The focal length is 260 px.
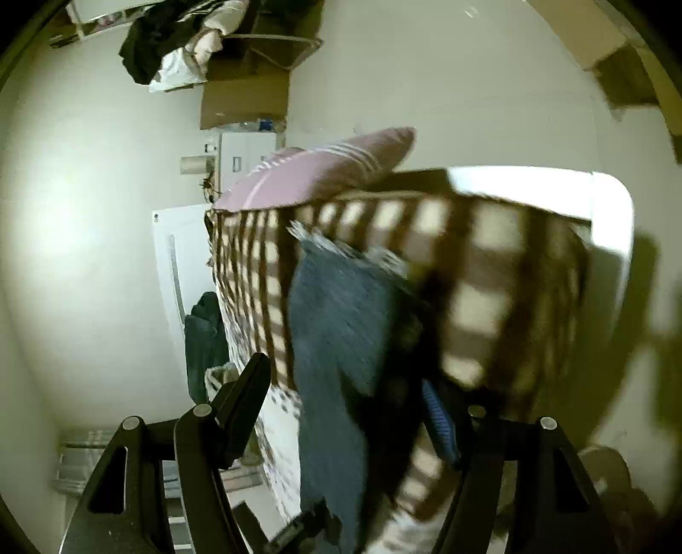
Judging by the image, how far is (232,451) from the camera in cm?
6.4

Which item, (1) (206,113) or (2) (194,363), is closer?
(1) (206,113)

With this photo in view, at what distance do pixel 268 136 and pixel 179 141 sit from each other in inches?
32.89

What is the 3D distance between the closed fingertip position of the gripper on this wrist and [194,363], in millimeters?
2113

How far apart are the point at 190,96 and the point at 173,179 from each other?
77.8 centimetres

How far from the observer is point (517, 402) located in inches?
3.06

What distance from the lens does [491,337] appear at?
86 mm

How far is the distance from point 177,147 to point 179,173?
0.236 m

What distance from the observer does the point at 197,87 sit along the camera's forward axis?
58.99 inches

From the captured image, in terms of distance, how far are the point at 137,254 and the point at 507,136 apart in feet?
7.952

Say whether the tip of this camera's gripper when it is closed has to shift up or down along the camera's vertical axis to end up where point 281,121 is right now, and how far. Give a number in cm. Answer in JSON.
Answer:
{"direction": "up", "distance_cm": 123.0}

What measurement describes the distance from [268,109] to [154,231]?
1308 millimetres

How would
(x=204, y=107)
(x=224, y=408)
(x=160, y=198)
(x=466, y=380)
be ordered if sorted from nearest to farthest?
(x=224, y=408), (x=466, y=380), (x=204, y=107), (x=160, y=198)

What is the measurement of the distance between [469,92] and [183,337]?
2521mm

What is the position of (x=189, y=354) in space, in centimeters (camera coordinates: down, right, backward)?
(52.4, -119.6, -183.3)

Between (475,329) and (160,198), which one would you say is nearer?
(475,329)

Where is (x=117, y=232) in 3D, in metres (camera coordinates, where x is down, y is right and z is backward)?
(-0.484, -1.845, -1.580)

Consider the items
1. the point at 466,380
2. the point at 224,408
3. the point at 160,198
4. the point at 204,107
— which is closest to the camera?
the point at 224,408

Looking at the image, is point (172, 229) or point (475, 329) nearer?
point (475, 329)

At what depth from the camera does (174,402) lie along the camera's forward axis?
2.140 m

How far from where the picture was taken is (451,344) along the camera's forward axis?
100 millimetres

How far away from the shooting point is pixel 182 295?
6.402ft

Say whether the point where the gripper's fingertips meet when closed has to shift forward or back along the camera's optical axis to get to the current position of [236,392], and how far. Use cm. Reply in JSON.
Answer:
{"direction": "back", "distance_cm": 4.6}

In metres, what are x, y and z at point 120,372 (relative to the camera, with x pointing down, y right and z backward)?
(0.802, -2.116, -1.805)

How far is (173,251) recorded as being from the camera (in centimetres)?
183.5

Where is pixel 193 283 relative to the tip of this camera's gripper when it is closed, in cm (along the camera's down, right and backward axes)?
(-9.2, -121.5, -183.6)

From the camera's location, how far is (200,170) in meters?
1.736
